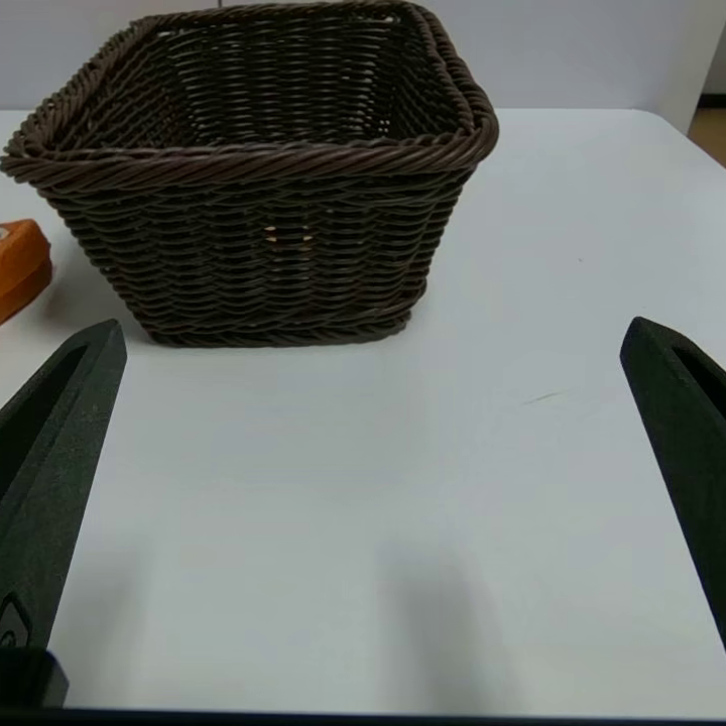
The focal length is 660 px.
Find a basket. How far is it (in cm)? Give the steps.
Position in the image: (249, 157)
Edge pixels: (31, 184), (475, 166)
Apparent span = √((475 - 31)² + (184 - 166)²) = 444 px
Real span ≈ 16.7 cm
Depth = focal length · real span / apparent span = 660 · 16.7 / 444 = 24.8 cm
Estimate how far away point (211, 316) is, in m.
0.309
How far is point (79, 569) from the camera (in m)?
0.223
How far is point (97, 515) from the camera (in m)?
0.241
